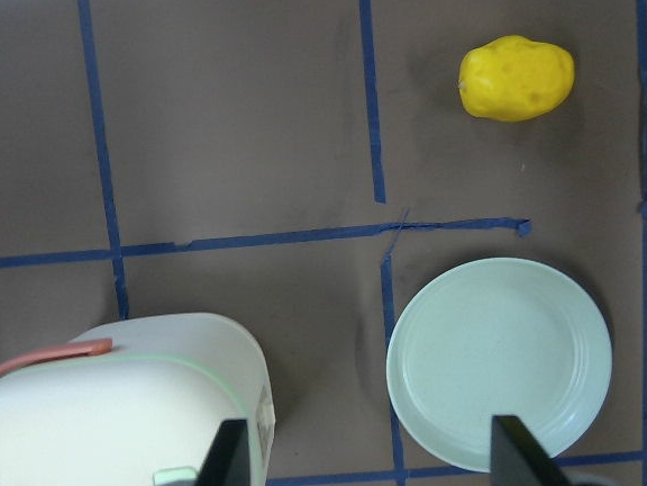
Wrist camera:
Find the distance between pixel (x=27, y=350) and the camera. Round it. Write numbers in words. Fifty centimetres.
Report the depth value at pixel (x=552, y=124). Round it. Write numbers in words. Forty-five centimetres.
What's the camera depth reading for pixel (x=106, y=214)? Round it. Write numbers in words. Forty-eight centimetres.
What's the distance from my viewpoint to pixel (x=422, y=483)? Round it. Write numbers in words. Fifty centimetres.
